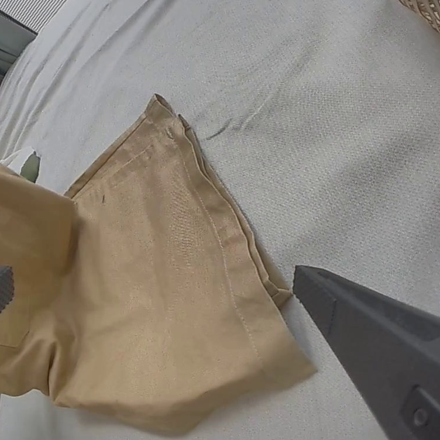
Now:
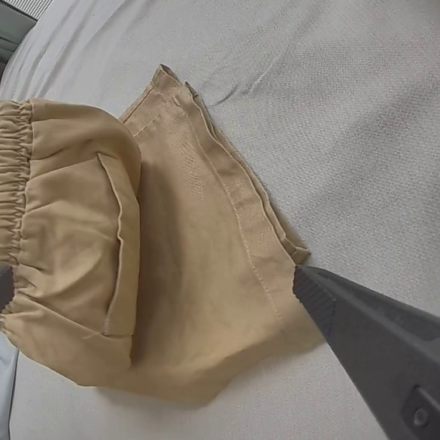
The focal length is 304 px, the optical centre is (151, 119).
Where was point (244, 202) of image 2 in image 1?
[230, 241]
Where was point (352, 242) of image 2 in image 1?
hidden
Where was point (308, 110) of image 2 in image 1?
[297, 152]
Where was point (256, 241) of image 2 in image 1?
[240, 281]
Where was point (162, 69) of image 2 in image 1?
[156, 99]
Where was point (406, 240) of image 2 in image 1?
[386, 288]
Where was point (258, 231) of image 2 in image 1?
[242, 271]
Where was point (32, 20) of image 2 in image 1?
[32, 33]
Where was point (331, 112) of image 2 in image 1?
[319, 156]
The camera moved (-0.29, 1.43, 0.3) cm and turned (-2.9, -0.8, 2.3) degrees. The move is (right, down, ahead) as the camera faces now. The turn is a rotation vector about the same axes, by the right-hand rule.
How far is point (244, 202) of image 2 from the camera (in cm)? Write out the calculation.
In image 1: (230, 241)
Lens distortion: too large to triangulate
Depth by eye ≈ 18.7 cm
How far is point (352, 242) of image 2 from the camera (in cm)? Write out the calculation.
In image 1: hidden, so can't triangulate
Depth by eye ≈ 13.6 cm
